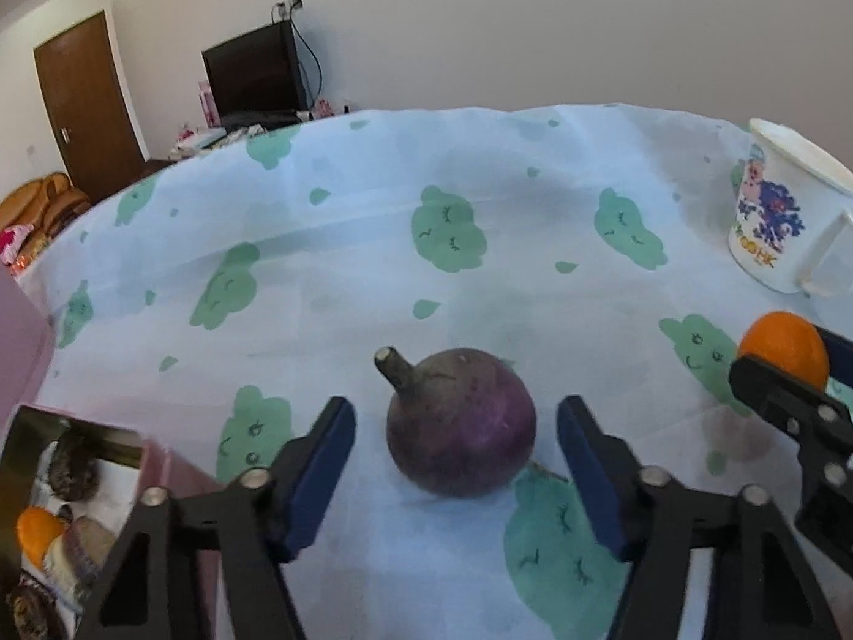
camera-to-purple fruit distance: 3.9in
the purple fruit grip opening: 1.8in
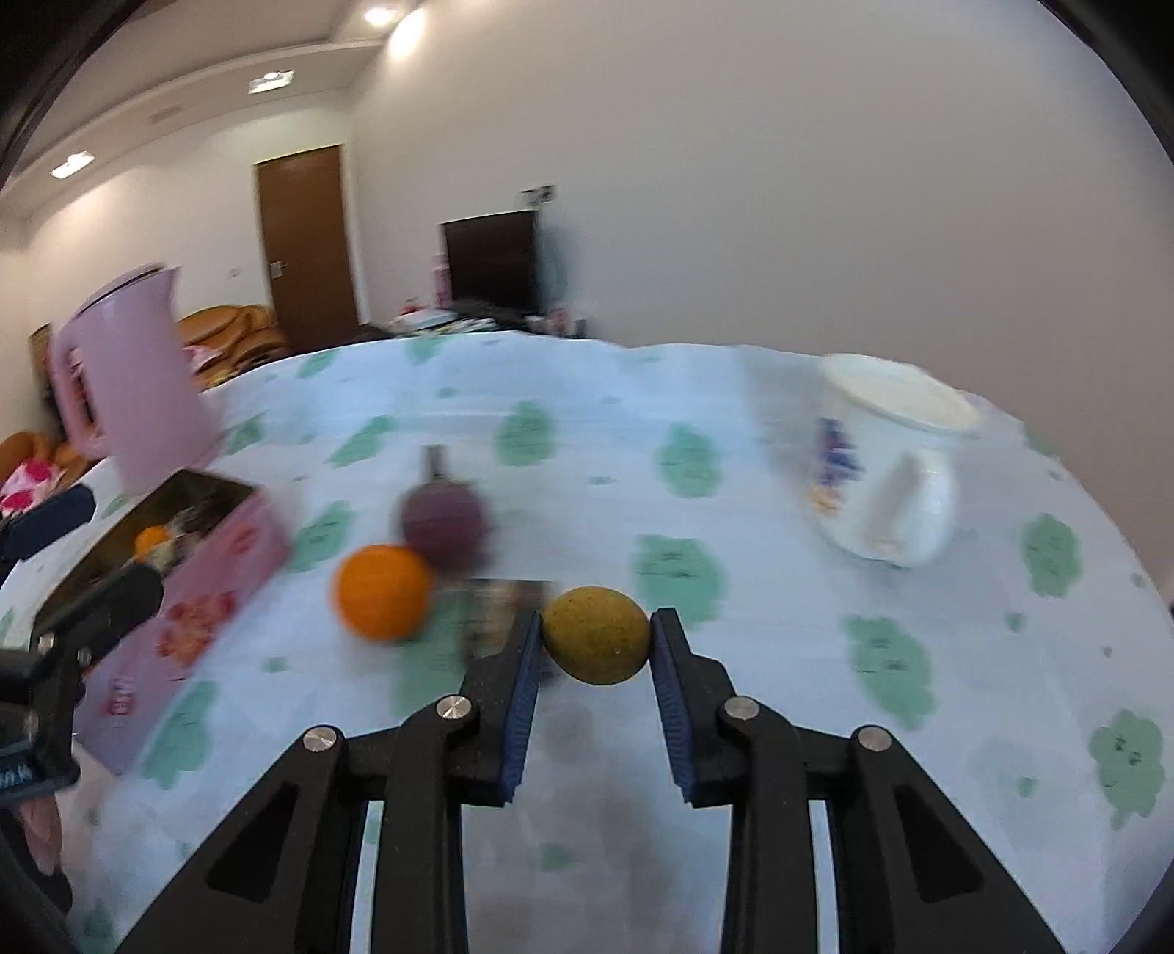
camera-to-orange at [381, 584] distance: 7.0in
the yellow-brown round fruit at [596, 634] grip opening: 1.1in
